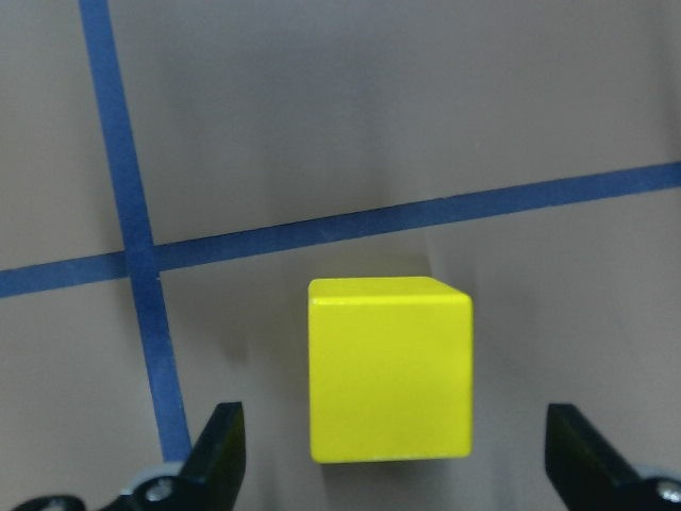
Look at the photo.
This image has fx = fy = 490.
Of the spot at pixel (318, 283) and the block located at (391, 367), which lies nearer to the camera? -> the block located at (391, 367)
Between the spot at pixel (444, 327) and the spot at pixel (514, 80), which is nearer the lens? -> the spot at pixel (444, 327)
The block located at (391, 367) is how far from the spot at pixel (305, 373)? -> 55 mm
